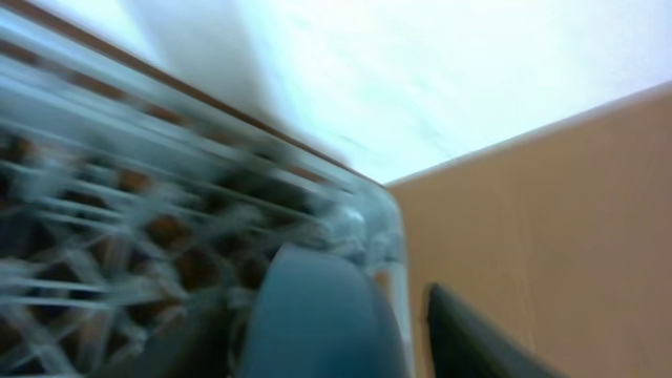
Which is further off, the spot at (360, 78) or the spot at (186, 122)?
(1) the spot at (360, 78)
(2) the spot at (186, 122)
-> (1) the spot at (360, 78)
